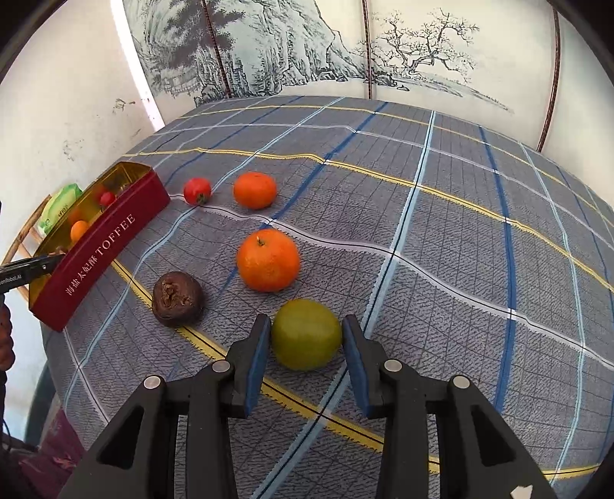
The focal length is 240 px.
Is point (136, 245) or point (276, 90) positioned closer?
point (136, 245)

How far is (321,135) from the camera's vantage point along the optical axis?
303mm

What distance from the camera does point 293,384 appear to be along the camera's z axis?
11.8 cm

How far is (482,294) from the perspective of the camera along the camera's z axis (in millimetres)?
134

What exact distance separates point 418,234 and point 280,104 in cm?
44.8

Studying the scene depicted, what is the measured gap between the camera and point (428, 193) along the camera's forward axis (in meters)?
0.203

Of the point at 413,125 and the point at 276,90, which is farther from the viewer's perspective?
the point at 276,90

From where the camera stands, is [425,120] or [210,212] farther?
[425,120]

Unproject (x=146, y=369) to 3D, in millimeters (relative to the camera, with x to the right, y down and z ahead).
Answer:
(-114, 78, 128)

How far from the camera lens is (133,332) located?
14.7cm

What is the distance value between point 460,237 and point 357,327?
132 millimetres

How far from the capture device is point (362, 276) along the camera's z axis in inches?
6.11

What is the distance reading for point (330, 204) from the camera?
20.4 cm

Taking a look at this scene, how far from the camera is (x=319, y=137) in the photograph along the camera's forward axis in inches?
11.74

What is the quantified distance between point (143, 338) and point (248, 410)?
5.18 inches

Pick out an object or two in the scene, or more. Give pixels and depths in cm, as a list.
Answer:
- green fruit (307, 334): 10.5 cm
- tablecloth (441, 215): 18.4 cm

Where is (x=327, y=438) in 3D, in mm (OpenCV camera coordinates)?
(12, 94, 98)

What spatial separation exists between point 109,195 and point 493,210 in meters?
0.514
